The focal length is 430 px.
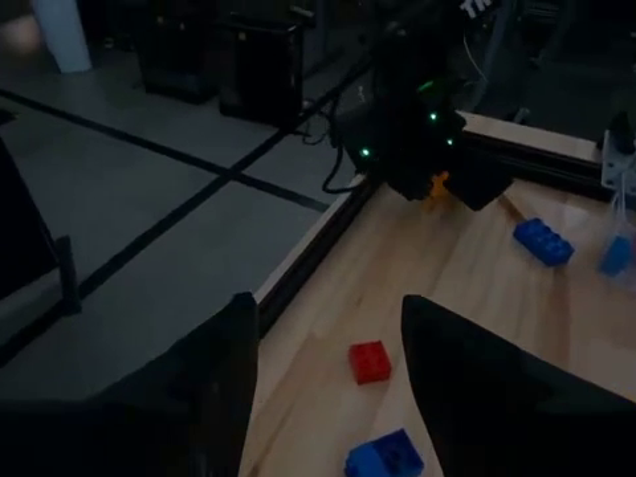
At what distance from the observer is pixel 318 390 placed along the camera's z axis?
1.298ft

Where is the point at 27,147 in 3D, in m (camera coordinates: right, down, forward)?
(-1.608, -0.502, 2.278)

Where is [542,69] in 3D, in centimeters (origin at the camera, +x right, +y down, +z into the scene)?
(154.3, -116.3, 301.9)

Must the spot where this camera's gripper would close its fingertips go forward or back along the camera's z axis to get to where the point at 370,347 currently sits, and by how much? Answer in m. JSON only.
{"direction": "forward", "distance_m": 0.299}

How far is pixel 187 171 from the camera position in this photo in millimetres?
2151

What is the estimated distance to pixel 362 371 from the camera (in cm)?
39.4

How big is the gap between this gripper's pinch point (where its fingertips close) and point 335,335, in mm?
343

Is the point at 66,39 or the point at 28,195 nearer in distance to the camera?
the point at 28,195

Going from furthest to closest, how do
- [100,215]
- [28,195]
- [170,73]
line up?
[170,73] → [100,215] → [28,195]

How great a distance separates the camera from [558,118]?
2508mm

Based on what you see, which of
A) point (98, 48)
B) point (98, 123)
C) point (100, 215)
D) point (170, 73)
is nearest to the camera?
point (100, 215)

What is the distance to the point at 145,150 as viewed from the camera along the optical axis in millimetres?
2295

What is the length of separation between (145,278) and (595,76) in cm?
303.9

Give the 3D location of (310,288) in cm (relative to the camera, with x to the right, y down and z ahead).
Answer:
(-0.9, 5.7, 49.1)

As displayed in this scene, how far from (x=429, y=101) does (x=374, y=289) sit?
214mm

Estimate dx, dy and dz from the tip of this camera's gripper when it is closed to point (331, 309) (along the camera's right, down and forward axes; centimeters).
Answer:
(1.0, 5.7, 35.9)

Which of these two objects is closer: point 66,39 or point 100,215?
point 100,215

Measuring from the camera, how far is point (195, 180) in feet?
6.863

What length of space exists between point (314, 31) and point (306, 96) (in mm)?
873

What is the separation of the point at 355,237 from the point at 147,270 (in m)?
1.294

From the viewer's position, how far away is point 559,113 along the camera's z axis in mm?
2556

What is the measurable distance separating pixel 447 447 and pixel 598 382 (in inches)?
16.53

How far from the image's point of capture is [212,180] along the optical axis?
2.095m

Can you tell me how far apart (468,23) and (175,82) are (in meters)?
2.675

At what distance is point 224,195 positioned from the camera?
201.0 cm

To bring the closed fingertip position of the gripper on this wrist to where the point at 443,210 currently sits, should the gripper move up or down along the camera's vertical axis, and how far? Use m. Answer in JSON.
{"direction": "up", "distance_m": 0.060}

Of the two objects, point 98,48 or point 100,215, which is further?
point 98,48
